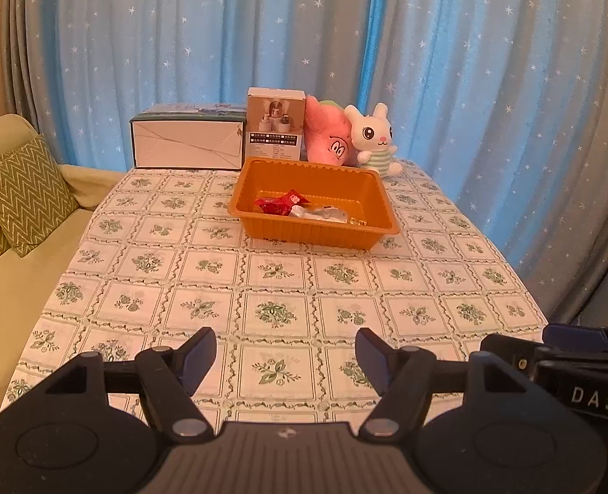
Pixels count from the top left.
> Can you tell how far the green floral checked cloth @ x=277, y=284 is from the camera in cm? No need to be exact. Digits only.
47
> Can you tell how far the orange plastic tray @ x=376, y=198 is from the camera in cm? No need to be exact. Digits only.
61
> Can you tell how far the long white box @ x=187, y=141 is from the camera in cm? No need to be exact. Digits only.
70
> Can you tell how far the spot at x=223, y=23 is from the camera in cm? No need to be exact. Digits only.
86
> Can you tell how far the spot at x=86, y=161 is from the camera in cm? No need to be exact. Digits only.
120
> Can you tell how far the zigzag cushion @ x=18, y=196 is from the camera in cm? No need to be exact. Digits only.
85
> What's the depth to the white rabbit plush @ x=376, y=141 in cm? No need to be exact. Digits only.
74
